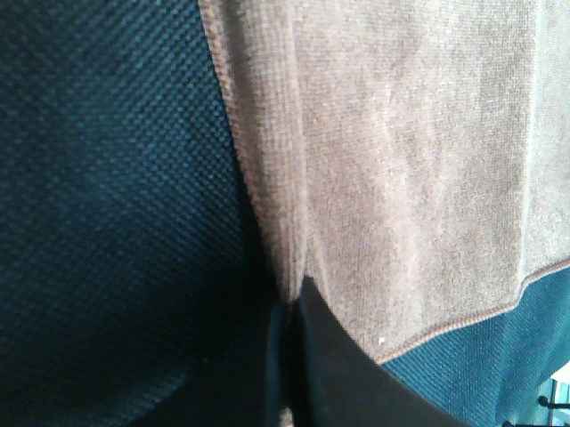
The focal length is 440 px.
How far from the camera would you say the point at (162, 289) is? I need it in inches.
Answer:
~3.8 in
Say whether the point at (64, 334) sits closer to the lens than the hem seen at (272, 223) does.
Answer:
yes
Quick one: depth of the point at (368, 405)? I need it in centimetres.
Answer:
~6.3 cm
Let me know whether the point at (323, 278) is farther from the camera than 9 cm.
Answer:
yes
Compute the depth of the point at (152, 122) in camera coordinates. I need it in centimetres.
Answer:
~9.0 cm
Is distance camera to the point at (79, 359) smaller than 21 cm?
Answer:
yes
